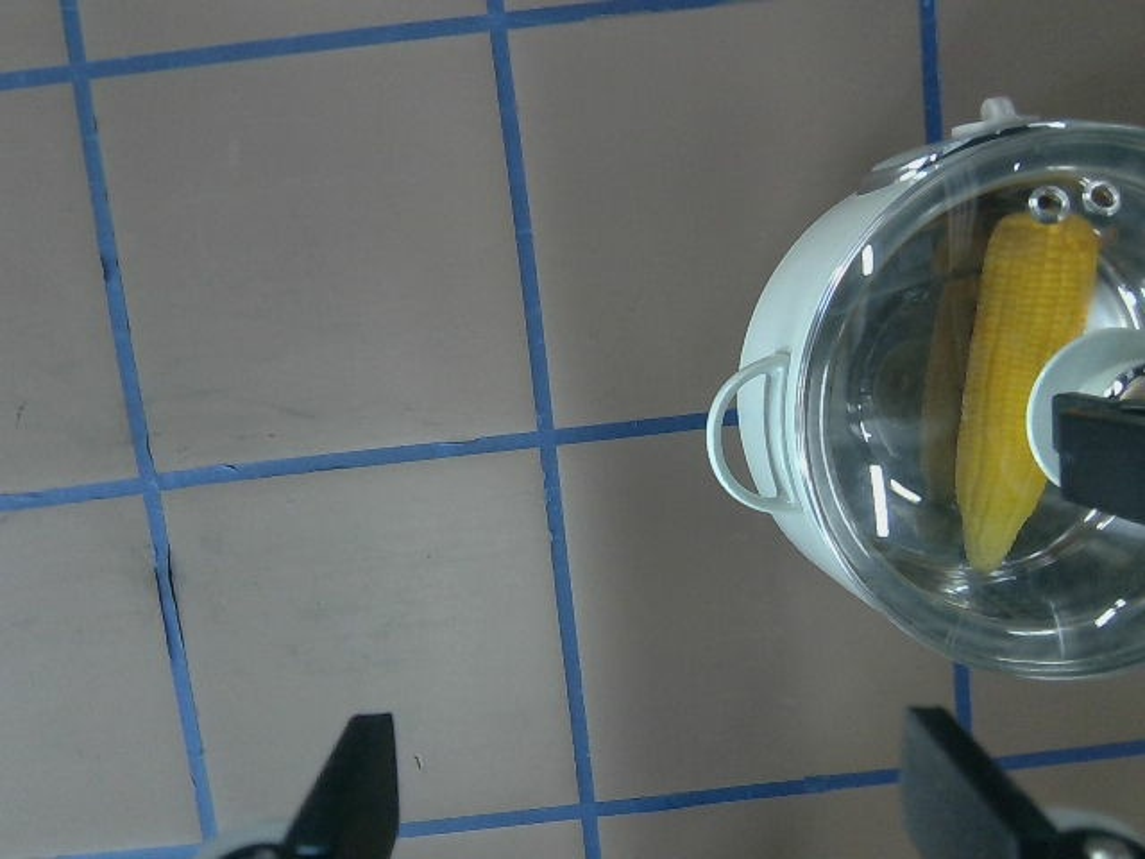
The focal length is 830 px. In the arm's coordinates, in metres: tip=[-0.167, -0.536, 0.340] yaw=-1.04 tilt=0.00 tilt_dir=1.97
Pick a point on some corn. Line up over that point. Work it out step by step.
Corn: at (1040, 267)
Going straight down, the gripper lands at: (600, 469)
Offset right in the image ≈ 0.207 m
Offset up in the image ≈ 0.109 m
Image right, in the arm's axes = (cos(yaw), sin(yaw)) = (cos(-1.04), sin(-1.04)) = (0.506, -0.862)
Image up, in the arm's axes = (-sin(yaw), cos(yaw)) = (0.862, 0.506)
Move = offset right · image right + offset up · image up = 0.207 · (0.506, -0.862) + 0.109 · (0.862, 0.506) = (0.199, -0.123) m
Goal = tip + move = (-0.167, -0.536) + (0.199, -0.123) = (0.032, -0.659) m
Length of the move = √(0.199² + (-0.123)²) = 0.234 m
Lined up to begin with (within 0.02 m)? 0.234 ≥ 0.02, so no
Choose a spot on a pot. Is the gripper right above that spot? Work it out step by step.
Pot: at (829, 433)
Going straight down, the gripper lands at: (600, 469)
Offset right in the image ≈ 0.099 m
Offset up in the image ≈ 0.034 m
Image right, in the arm's axes = (cos(yaw), sin(yaw)) = (cos(-1.04), sin(-1.04)) = (0.506, -0.862)
Image up, in the arm's axes = (-sin(yaw), cos(yaw)) = (0.862, 0.506)
Move = offset right · image right + offset up · image up = 0.099 · (0.506, -0.862) + 0.034 · (0.862, 0.506) = (0.079, -0.068) m
Goal = tip + move = (-0.167, -0.536) + (0.079, -0.068) = (-0.088, -0.604) m
Length of the move = √(0.079² + (-0.068)²) = 0.104 m
Lined up (within 0.02 m)? 0.104 ≥ 0.02, so no
